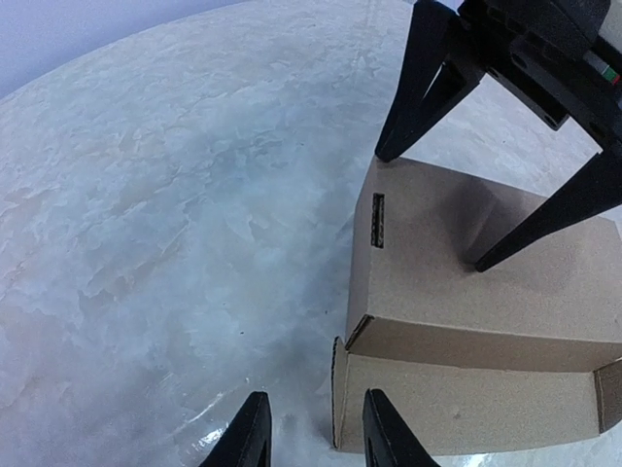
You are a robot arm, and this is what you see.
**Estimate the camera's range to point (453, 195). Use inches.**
6 inches

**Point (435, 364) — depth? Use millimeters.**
161 millimeters

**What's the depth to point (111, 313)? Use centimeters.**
16 centimeters

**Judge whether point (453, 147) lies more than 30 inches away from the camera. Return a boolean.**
False

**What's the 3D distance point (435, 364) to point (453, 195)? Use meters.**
0.09 meters

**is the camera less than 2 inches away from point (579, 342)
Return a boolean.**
False

